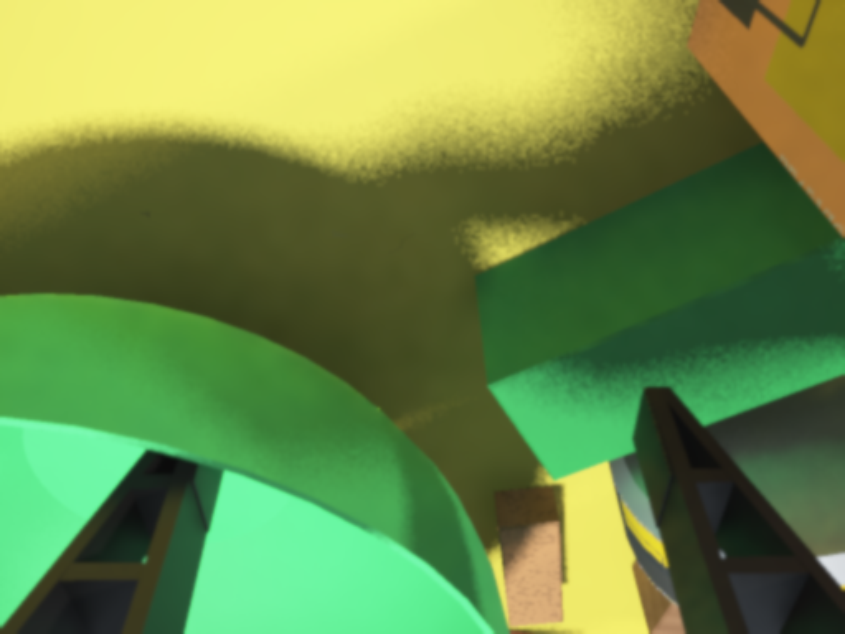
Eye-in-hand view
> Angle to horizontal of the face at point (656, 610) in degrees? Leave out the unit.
89
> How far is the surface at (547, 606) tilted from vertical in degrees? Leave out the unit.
90
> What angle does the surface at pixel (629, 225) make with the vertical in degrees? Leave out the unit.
0
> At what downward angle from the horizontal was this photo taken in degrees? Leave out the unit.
53
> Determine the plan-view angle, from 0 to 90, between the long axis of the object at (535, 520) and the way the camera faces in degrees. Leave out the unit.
6
